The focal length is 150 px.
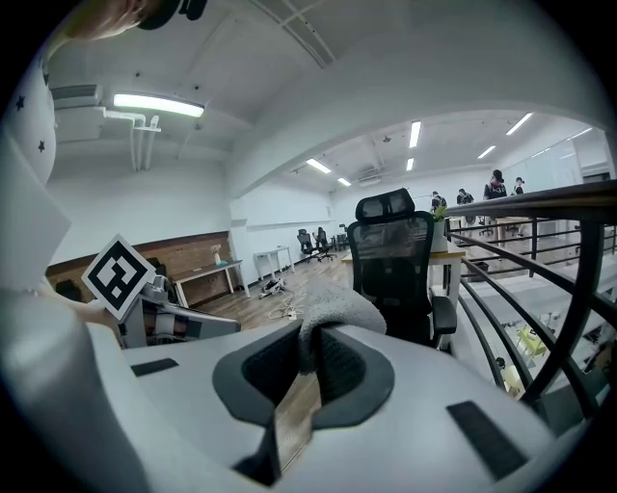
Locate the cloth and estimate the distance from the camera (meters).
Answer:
(333, 314), 0.096 meters

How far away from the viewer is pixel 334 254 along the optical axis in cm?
526.3

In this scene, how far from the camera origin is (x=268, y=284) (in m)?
2.781

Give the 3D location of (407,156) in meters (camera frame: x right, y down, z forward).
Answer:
(3.537, -3.360, 4.174)

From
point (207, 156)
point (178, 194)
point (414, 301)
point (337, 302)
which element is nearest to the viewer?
point (337, 302)

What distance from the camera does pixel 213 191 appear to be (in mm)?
2700

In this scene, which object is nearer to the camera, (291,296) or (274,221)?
(291,296)

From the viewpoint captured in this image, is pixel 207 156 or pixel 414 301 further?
pixel 207 156

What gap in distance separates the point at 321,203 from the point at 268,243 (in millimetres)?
3287

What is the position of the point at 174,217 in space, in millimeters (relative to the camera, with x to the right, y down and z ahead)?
(-2480, -587, 2086)

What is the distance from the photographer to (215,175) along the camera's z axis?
2.721 m

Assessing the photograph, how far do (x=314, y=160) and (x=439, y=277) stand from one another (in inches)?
143.98

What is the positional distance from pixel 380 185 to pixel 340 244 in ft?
9.918

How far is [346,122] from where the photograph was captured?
1421mm

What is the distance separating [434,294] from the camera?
1318mm

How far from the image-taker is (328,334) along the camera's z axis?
84 millimetres

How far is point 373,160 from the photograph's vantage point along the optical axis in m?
4.582

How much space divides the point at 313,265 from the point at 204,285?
2957 mm
